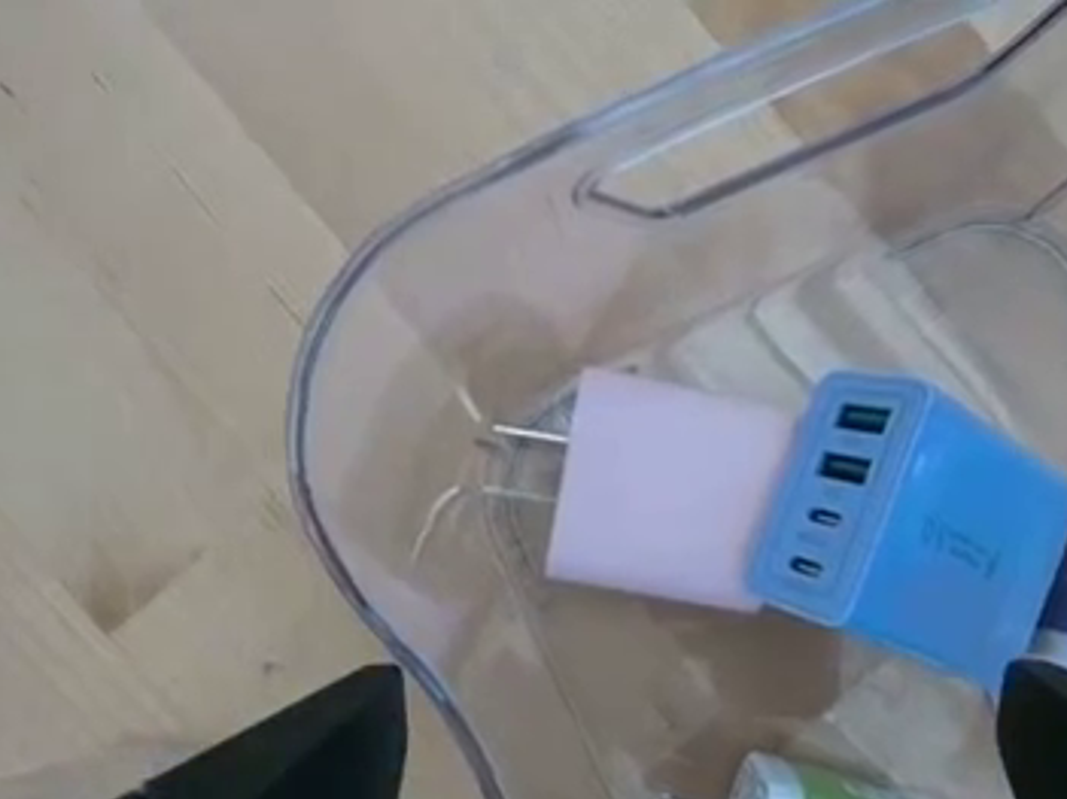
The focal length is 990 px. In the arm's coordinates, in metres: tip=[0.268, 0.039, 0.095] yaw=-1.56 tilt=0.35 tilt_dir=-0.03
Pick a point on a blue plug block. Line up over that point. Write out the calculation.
Blue plug block: at (919, 514)
Where the gripper would land: (662, 619)
Error right in the picture: about 0.042 m
Error up in the picture: about 0.022 m
Picture right, in the arm's axes = (cos(yaw), sin(yaw)) = (cos(-1.56), sin(-1.56)) = (0.011, -1.000)
Picture up, in the arm's axes = (-sin(yaw), cos(yaw)) = (1.000, 0.011)
Move = error right * picture right + error up * picture up = 0.042 * (0.011, -1.000) + 0.022 * (1.000, 0.011) = (0.022, -0.042) m
New position = tip + move = (0.268, 0.039) + (0.022, -0.042) = (0.290, -0.003) m
Length of the move = sqrt(0.022^2 + (-0.042)^2) = 0.047 m
Lined up before moving (within 0.02 m)? 0.047 >= 0.02, so no
